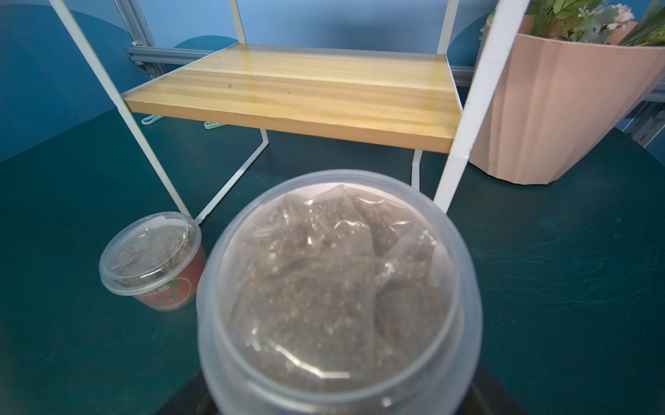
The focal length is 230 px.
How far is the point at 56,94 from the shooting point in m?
0.49

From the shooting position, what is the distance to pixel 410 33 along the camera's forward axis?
0.48m

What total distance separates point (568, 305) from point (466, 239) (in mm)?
109

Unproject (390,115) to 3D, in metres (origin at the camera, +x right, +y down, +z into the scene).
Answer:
(0.047, -0.061, 0.187)

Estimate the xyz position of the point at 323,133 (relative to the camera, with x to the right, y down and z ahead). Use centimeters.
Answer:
(-0.7, -4.8, 18.8)

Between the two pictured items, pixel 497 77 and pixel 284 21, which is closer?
pixel 497 77

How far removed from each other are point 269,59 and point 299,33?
31.7 cm

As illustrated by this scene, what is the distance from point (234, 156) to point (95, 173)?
23.7cm

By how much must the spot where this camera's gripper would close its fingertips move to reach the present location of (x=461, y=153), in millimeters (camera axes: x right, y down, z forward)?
(86, -78, 61)

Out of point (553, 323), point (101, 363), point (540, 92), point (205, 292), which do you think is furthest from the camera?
point (540, 92)

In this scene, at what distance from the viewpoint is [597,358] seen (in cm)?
21.0

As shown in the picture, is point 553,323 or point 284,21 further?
point 284,21

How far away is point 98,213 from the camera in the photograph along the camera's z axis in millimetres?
343

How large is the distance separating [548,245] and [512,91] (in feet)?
0.61

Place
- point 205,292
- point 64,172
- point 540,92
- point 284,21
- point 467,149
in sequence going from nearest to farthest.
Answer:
point 205,292, point 467,149, point 540,92, point 64,172, point 284,21

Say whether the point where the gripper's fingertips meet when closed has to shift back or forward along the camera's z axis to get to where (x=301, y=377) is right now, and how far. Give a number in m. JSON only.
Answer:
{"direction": "back", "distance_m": 0.038}

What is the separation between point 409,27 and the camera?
1.568 feet

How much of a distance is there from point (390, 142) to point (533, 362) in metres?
0.23

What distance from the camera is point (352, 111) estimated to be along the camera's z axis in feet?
0.64

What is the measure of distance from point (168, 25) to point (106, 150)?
368mm

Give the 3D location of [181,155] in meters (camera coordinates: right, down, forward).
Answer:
(-0.294, -0.075, 0.454)

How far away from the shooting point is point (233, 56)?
308mm

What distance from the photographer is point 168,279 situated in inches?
8.16

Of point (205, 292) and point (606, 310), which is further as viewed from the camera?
point (606, 310)

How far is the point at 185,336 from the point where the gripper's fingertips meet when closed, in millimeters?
207

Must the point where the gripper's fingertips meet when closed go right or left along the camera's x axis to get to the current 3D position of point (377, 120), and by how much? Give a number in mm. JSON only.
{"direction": "right", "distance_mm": 34}

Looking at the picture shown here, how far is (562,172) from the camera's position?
33.9 cm
